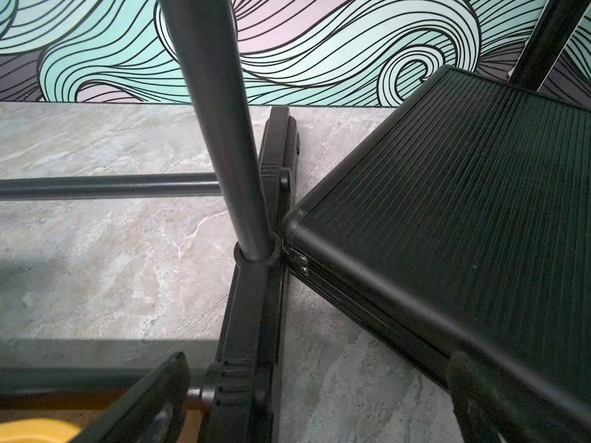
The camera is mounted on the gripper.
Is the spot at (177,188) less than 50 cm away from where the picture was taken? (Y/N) Y.
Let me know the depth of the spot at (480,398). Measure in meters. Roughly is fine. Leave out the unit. 0.07
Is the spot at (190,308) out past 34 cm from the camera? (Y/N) N.
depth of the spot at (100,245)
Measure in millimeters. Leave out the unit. 255
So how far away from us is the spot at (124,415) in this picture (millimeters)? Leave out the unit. 72
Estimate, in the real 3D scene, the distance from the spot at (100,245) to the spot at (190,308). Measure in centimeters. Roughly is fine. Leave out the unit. 11
